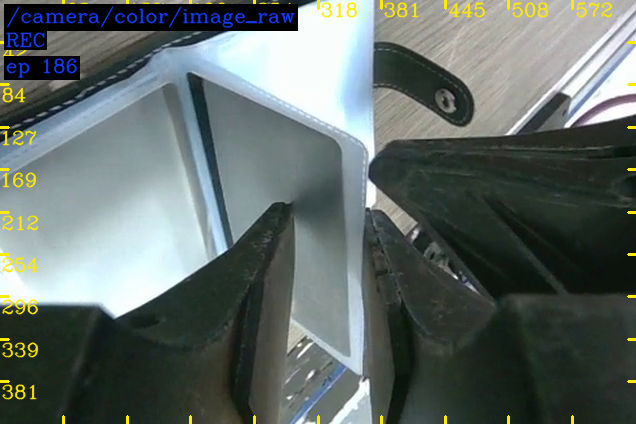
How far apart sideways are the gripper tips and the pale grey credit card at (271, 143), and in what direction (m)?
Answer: left: 0.013 m
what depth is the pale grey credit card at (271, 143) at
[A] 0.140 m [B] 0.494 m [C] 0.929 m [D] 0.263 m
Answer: [A]
